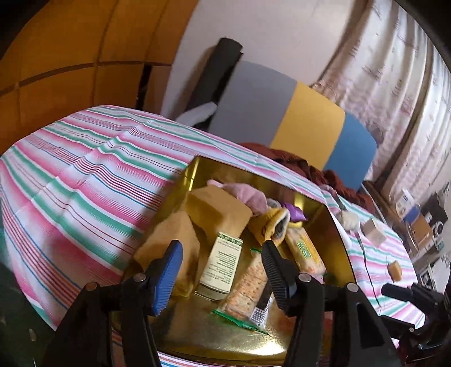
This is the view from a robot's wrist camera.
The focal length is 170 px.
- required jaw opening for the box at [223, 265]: 1.2 inches
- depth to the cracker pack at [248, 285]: 6.3 inches
